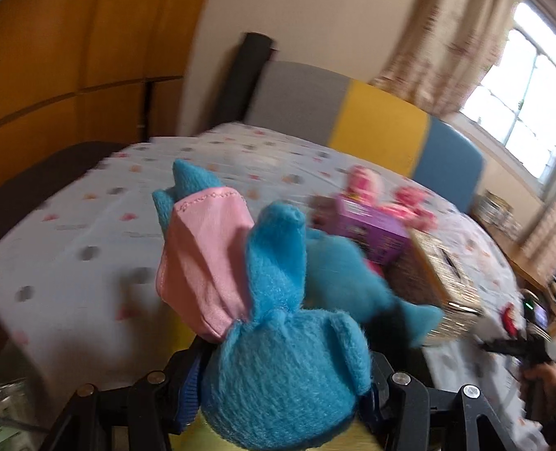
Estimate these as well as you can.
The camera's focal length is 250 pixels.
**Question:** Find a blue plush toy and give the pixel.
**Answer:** x=284, y=386

